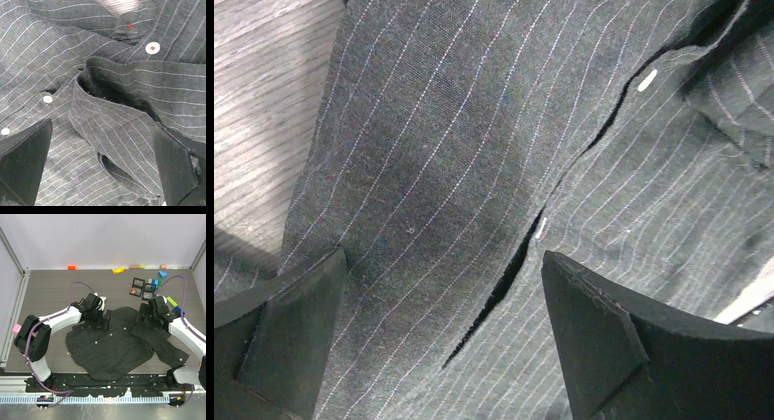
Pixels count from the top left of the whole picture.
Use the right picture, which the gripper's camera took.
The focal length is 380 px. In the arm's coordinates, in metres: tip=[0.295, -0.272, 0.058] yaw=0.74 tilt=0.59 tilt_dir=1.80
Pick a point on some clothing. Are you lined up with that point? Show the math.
Clothing: at (447, 156)
Where the gripper would land: (441, 257)
Error right in the image ≈ 0.000 m
Error up in the image ≈ 0.042 m
Image right, in the arm's axes = (cos(yaw), sin(yaw)) = (cos(0.74), sin(0.74)) = (0.738, 0.674)
Image up, in the arm's axes = (-sin(yaw), cos(yaw)) = (-0.674, 0.738)
Move = error right × image right + error up × image up = 0.000 × (0.738, 0.674) + 0.042 × (-0.674, 0.738) = (-0.028, 0.031) m
New position = tip + move = (0.295, -0.272) + (-0.028, 0.031) = (0.267, -0.241) m
Distance to move = √((-0.028)² + 0.031²) = 0.042 m
Lined up (within 0.02 m)? 0.042 ≥ 0.02, so no
